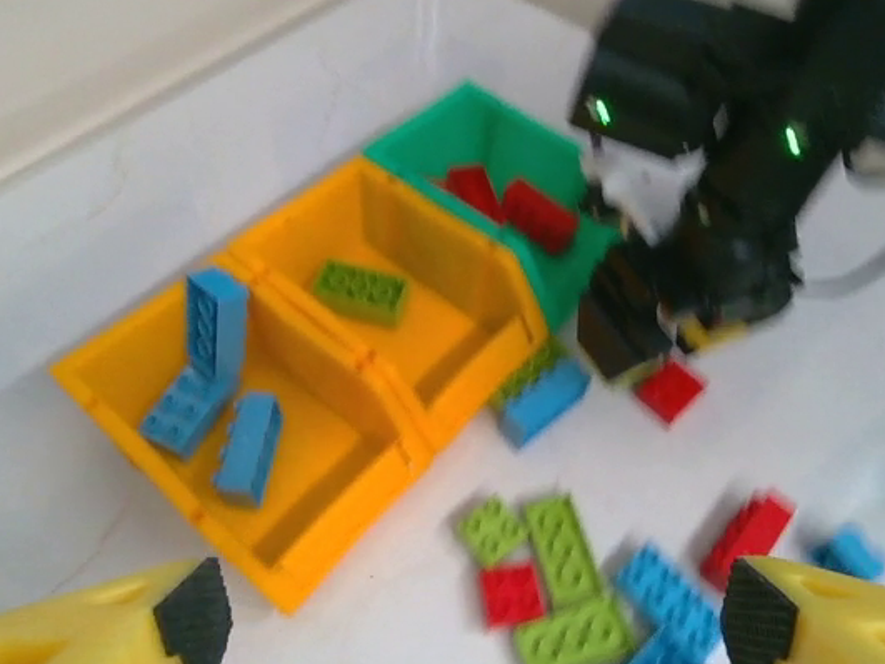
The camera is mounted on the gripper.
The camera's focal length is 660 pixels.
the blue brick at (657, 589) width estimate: 3cm
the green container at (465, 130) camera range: 53cm
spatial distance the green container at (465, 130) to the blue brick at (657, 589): 37cm
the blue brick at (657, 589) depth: 37cm
